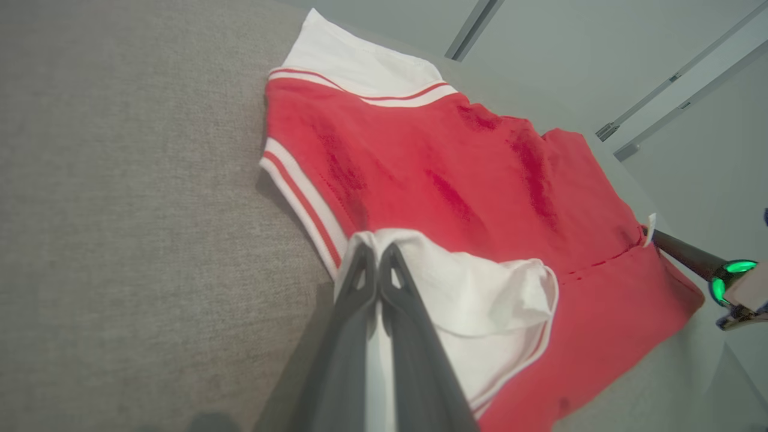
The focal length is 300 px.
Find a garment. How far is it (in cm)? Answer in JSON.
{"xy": [393, 156], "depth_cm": 17.3}
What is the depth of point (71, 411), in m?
0.077
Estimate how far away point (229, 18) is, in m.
0.206
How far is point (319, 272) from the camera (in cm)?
13.2
